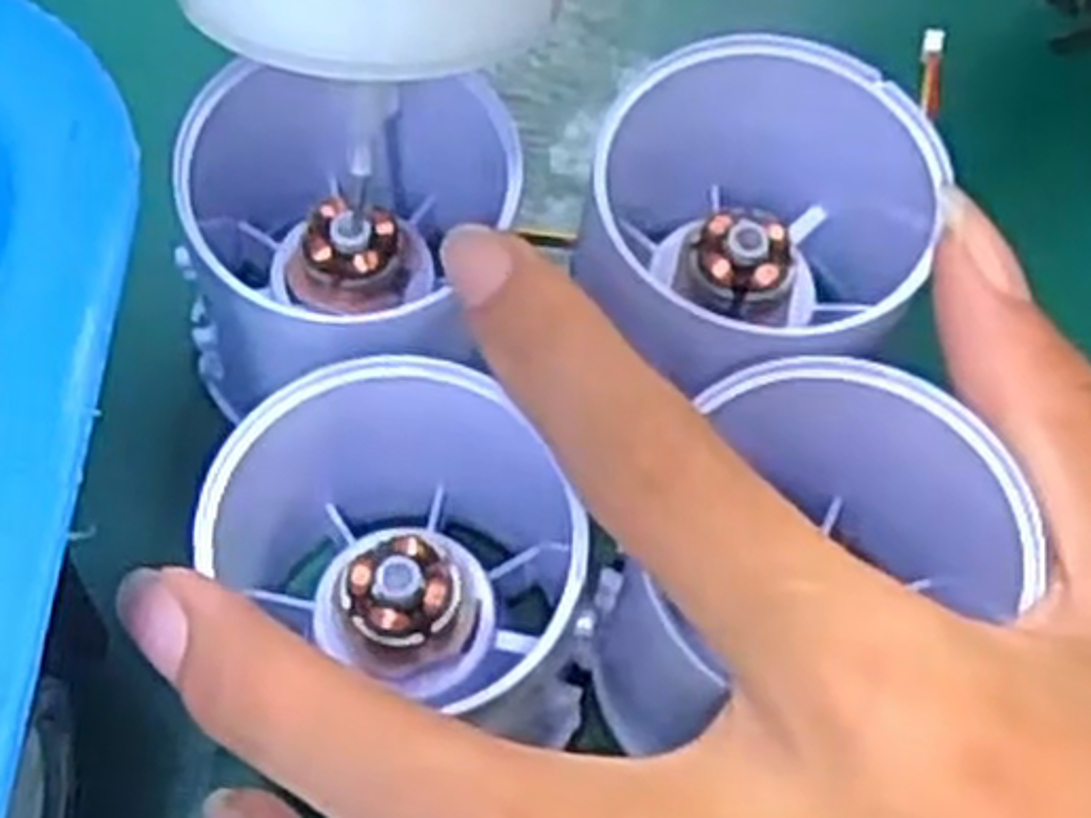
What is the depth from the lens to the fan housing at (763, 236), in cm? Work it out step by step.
Opposite edges: (581, 214), (942, 214)
Real size across the line of sight ≈ 5.7 cm
Apparent size = 942 − 581 = 361 px
Focal length ≈ 1590 px
Depth = focal length × real size ÷ apparent size = 1590 × 5.7 ÷ 361 = 25.1 cm
